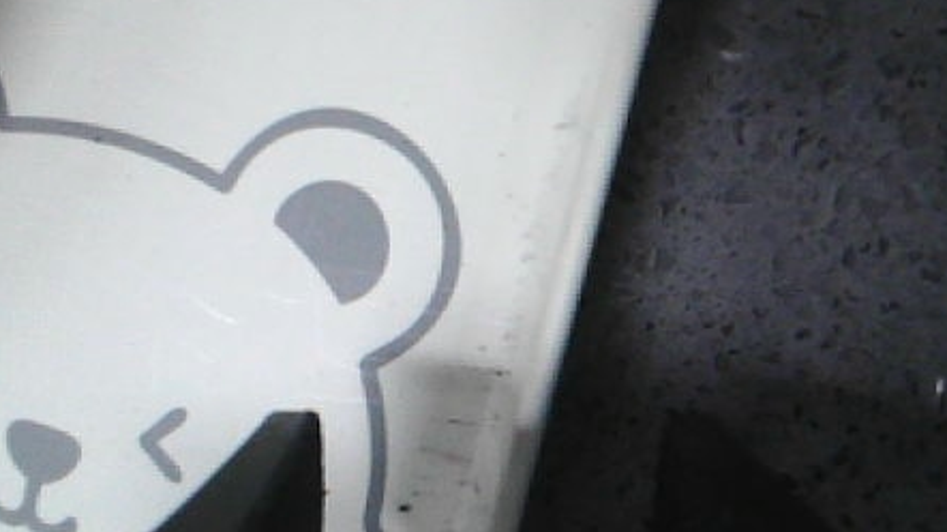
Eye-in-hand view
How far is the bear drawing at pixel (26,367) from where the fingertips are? Right now, the bear drawing at pixel (26,367) is 7.6 centimetres from the gripper tips.
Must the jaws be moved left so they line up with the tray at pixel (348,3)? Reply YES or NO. YES
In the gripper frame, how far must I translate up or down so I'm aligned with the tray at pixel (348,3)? In the wrist view, the vertical jog that puts the tool tip in line with the tray at pixel (348,3) is 4.8 centimetres up.
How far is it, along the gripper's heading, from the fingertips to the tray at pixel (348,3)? The approach-axis offset between the TCP and the tray at pixel (348,3) is 4.2 centimetres.
